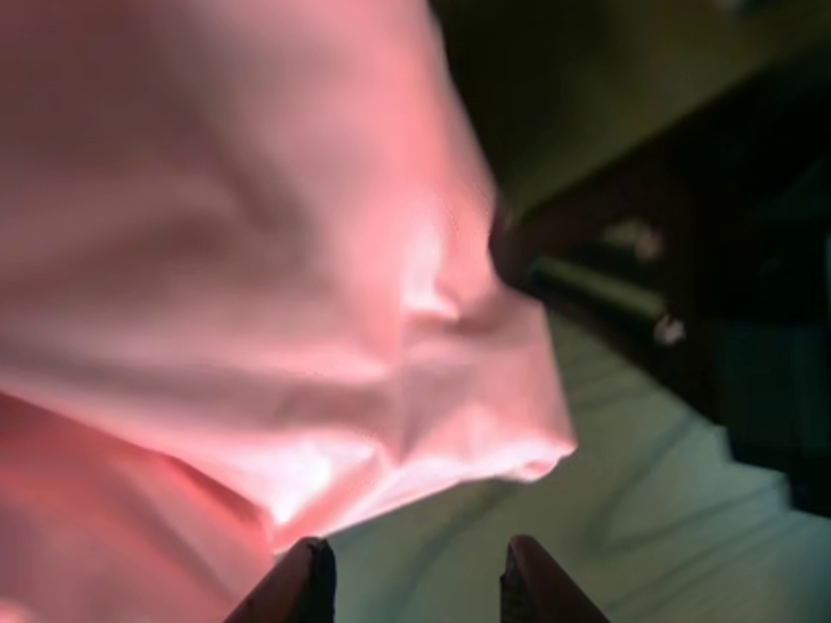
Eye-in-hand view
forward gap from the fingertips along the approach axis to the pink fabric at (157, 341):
7.1 centimeters.
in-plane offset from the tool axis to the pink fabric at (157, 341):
6.1 centimeters to the left, 0.3 centimeters up.
